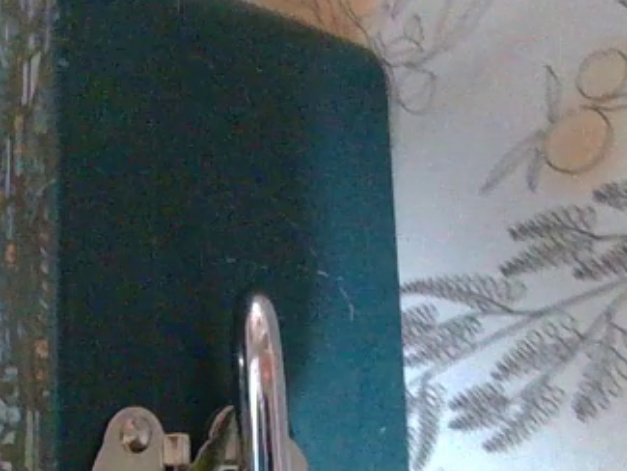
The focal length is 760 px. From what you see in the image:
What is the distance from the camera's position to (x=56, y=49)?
10.2 cm

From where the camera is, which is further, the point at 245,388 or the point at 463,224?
the point at 463,224

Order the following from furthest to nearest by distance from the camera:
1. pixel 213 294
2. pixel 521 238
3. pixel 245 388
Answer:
pixel 521 238 > pixel 213 294 > pixel 245 388

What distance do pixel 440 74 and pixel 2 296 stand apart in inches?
3.59

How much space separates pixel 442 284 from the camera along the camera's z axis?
14.4 cm

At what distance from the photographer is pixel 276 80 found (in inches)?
5.20

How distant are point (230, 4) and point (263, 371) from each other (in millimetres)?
68

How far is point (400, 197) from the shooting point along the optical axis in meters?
0.15

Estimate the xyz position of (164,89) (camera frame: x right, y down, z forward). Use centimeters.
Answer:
(-2.2, -2.2, 11.4)

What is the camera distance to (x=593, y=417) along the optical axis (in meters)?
0.12

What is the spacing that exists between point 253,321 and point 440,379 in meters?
0.06

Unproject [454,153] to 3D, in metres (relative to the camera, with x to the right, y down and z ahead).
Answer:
(0.026, -0.015, 0.145)

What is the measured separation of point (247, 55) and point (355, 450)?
72 mm

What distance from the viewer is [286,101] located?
133mm

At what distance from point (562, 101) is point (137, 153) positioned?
72mm

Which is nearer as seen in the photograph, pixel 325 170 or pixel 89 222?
pixel 89 222

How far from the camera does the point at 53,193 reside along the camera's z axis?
0.10 m

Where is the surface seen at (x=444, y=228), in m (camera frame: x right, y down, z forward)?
(0.025, -0.001, 0.145)

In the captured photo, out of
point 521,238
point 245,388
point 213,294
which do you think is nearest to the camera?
point 245,388

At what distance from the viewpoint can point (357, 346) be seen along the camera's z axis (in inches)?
5.46

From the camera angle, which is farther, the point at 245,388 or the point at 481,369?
the point at 481,369

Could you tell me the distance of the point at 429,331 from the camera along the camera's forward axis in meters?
0.14

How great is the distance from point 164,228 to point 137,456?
0.03 meters
